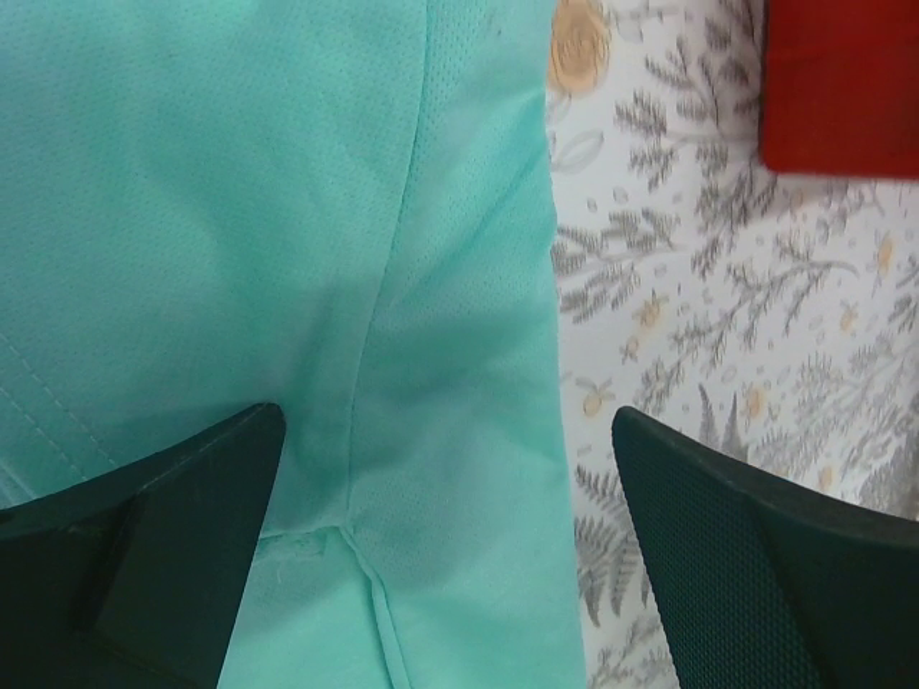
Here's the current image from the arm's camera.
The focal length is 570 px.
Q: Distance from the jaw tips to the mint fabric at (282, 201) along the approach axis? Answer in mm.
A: 40
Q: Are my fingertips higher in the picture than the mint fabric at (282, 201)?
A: no
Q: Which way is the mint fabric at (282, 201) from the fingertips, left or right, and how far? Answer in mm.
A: left by 42
